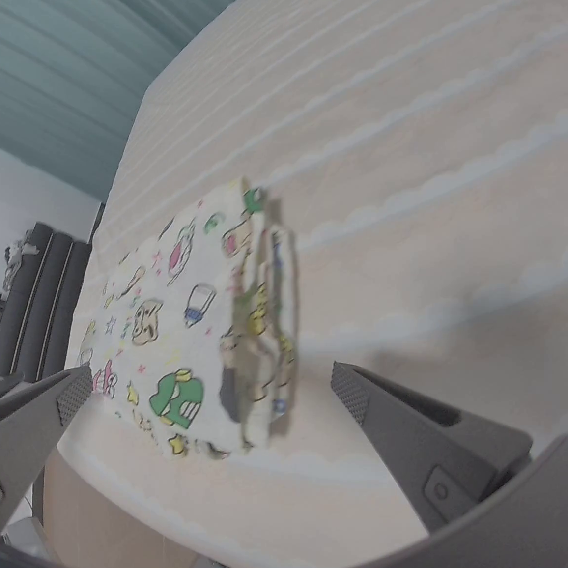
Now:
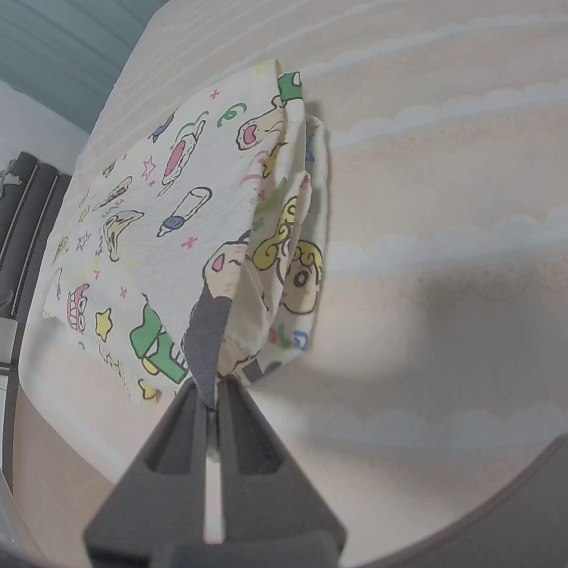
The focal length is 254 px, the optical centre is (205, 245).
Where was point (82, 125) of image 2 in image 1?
[93, 193]
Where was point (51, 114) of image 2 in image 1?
[61, 185]
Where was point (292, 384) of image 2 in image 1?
[278, 438]
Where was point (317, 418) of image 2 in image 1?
[298, 461]
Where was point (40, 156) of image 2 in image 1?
[54, 225]
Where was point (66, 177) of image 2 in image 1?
[81, 246]
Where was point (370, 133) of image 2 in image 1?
[327, 236]
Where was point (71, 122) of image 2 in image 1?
[81, 190]
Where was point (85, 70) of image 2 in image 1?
[89, 142]
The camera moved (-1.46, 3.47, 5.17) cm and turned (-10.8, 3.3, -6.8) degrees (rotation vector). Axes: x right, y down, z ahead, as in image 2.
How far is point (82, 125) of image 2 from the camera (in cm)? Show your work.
Same point in image 1: (93, 193)
Lens distortion: too large to triangulate
Depth ≈ 196.6 cm
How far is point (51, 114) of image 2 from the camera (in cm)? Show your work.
Same point in image 1: (61, 185)
Lens distortion: too large to triangulate
Depth ≈ 175.3 cm
